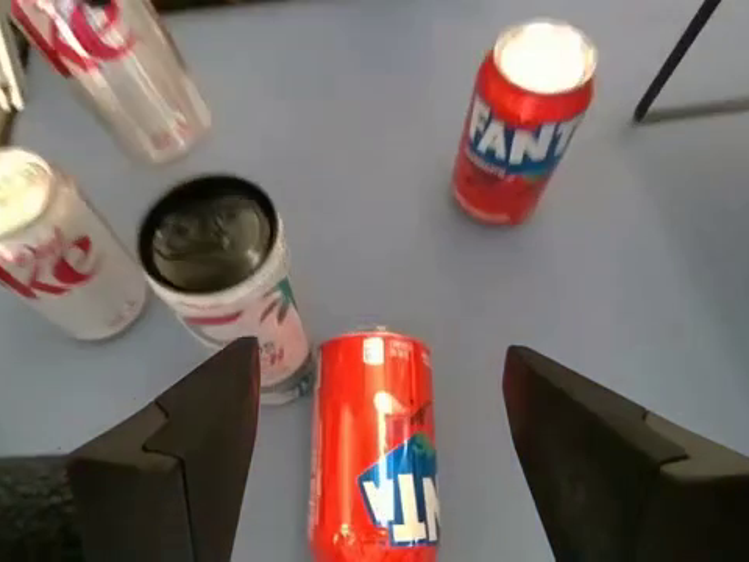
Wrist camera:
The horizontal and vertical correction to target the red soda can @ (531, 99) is 9.0 centimetres to the right and 5.4 centimetres up.
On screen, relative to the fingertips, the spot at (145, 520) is lower.
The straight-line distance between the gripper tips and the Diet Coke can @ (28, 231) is 21.3 centimetres.
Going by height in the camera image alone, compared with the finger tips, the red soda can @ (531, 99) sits higher.
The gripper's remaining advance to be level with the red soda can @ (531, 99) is 18.9 centimetres.
